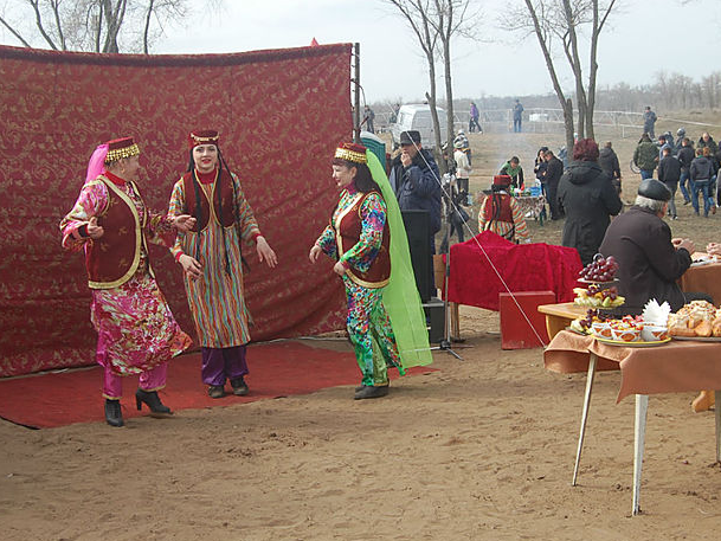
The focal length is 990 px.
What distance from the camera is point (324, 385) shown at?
6879mm

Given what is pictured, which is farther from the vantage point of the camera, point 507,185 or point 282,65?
point 507,185

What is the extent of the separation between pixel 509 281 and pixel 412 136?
2.15m

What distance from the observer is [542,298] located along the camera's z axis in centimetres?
783

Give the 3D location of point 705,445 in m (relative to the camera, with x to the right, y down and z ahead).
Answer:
(1.79, 0.91, 5.14)

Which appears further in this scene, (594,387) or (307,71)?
(307,71)

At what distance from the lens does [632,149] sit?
3157 cm

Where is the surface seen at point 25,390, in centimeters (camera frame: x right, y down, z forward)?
(-227, 81, 677)

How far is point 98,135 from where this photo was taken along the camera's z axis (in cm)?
727

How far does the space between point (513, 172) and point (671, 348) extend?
1502cm

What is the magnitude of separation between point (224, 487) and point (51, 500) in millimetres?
783

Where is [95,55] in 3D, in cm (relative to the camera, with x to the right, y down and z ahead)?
(-195, -159, 729)

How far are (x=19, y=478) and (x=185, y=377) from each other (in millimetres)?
2365

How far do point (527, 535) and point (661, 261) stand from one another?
2.06 metres

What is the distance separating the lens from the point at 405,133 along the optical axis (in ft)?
31.9

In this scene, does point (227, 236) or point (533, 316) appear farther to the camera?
point (533, 316)

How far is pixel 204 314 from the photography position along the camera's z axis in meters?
6.38

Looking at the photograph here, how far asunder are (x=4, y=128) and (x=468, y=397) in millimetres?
3675

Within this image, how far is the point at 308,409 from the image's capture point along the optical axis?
6.24m

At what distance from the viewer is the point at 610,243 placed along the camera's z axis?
5.55 metres

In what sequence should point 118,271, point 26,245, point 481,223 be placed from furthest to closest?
1. point 481,223
2. point 26,245
3. point 118,271

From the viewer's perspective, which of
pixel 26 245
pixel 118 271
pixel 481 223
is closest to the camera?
pixel 118 271

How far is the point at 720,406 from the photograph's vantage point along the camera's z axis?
4.74 metres
